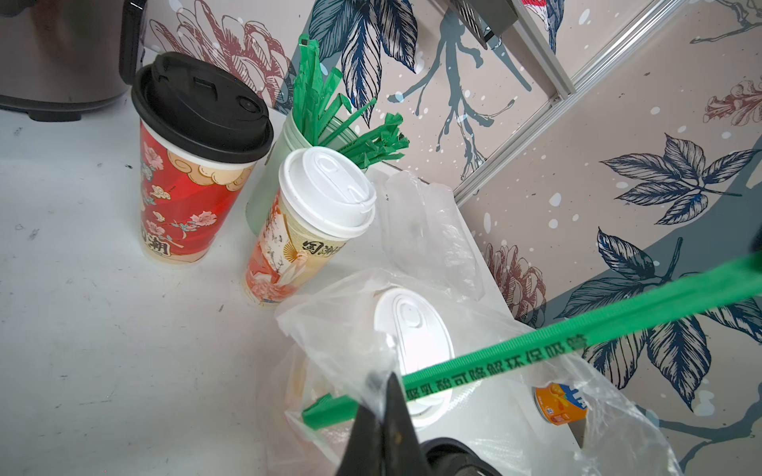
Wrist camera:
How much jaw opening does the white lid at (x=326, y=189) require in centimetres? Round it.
9
